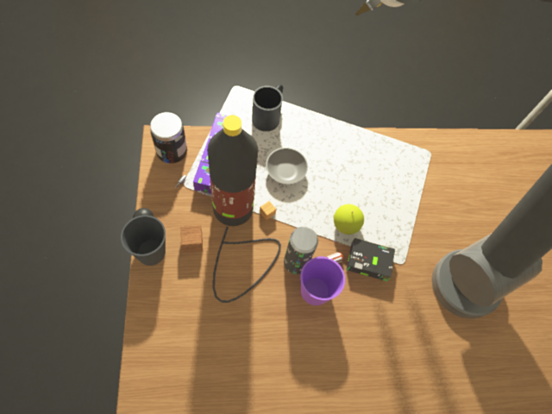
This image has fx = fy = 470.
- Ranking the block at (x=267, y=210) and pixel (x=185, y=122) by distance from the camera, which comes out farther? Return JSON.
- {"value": "pixel (x=185, y=122)"}
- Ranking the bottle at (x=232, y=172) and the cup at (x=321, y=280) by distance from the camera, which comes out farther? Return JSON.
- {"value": "cup"}
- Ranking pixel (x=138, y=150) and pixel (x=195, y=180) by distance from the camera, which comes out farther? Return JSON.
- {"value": "pixel (x=138, y=150)"}
